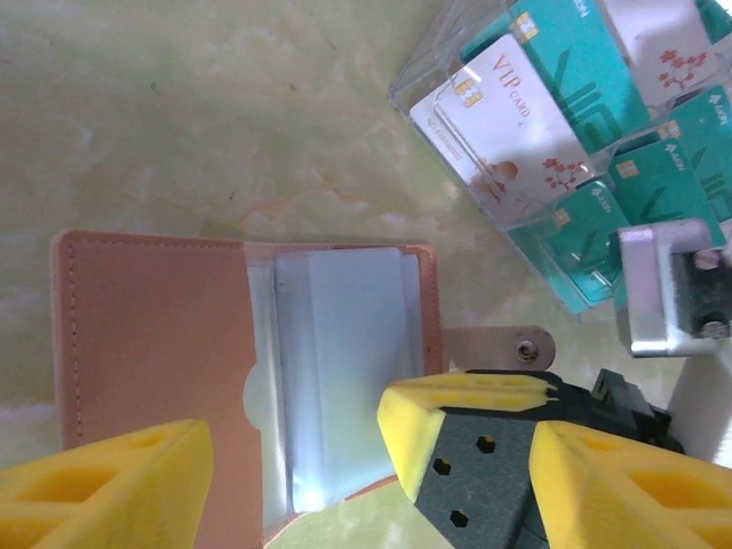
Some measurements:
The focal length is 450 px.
Q: Which is farther away in this picture, the teal credit cards or the card holder?
A: teal credit cards
Q: Planning a pinch grasp: is the white card narrower than the 10 centimetres finger gap?
A: Yep
Q: How far is the white card from where the picture was taken (centimeters)? Number only.
A: 20.9
Q: I want to know how far the card holder @ column 150, row 344 is from the teal credit cards @ column 572, row 69. Use centimeters. Number only.
A: 20.7
